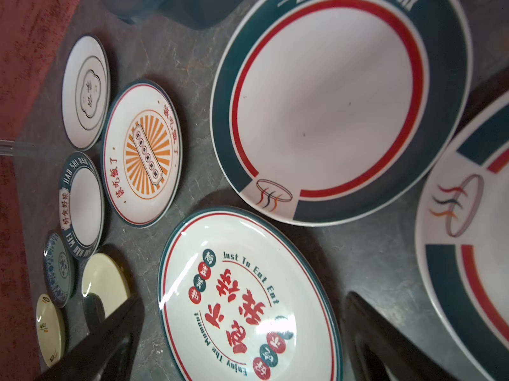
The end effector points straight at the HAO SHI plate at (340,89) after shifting seventy-seven millimetres right and seventy-six millimetres up.
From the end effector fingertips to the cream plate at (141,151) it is two hundred fifty-nine millimetres.
